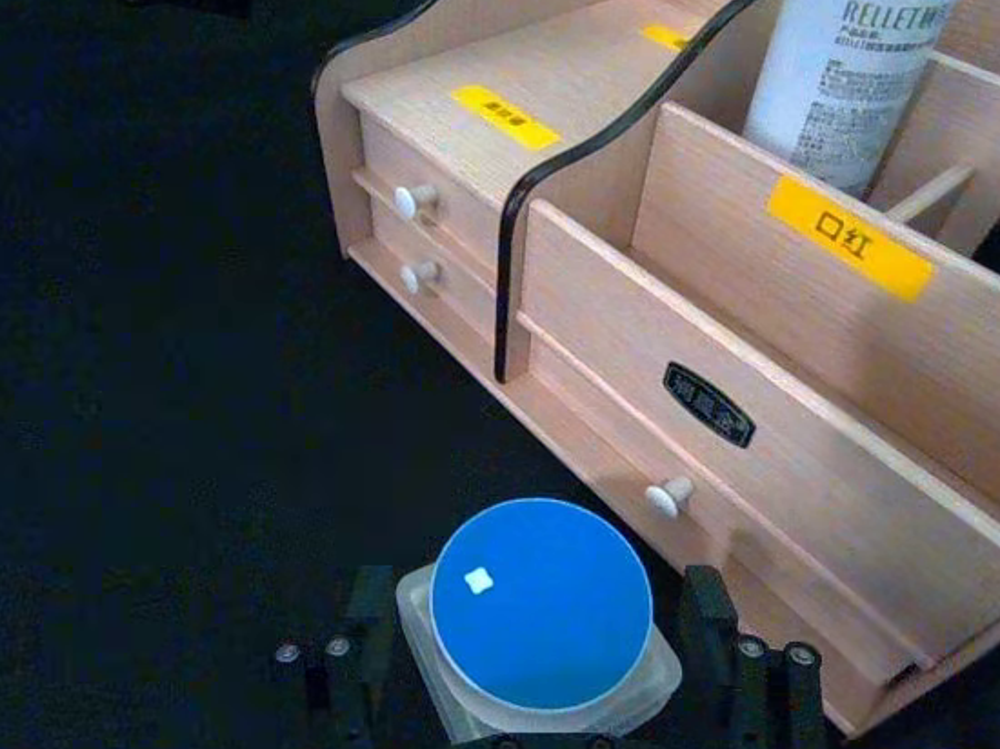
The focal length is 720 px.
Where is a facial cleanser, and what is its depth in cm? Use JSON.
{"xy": [855, 44], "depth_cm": 19.3}
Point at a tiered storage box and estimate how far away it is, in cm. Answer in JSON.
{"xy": [475, 128], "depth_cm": 26.0}
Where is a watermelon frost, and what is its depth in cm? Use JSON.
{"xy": [540, 608], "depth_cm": 17.0}
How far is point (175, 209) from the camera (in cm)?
35.7
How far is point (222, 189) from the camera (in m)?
0.370
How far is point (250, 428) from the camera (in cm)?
27.0
